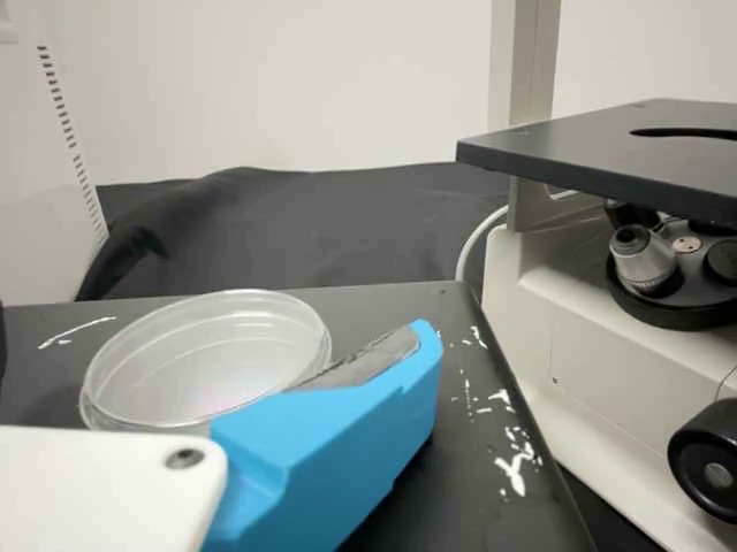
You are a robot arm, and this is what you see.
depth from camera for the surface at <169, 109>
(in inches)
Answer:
33.6 inches
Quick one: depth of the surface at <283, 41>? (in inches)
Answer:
31.2 inches
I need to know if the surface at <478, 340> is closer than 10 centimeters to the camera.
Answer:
No
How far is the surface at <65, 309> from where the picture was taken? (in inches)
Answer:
9.4 inches
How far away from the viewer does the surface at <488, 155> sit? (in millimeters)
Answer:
247 millimeters
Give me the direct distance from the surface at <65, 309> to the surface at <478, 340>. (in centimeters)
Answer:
19.1 centimeters
